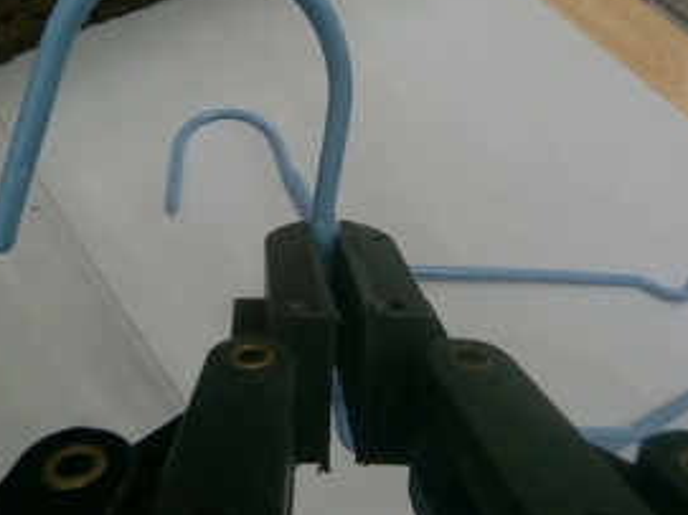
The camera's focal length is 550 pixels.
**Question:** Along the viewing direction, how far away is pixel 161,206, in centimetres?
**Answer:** 22.4 centimetres.

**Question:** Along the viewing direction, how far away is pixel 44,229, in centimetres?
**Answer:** 20.8 centimetres.

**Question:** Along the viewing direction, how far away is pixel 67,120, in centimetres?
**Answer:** 23.2 centimetres.

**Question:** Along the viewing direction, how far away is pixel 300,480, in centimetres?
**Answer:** 19.1 centimetres.

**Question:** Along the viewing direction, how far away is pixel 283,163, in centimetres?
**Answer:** 24.5 centimetres.

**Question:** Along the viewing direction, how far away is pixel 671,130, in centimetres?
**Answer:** 31.2 centimetres.

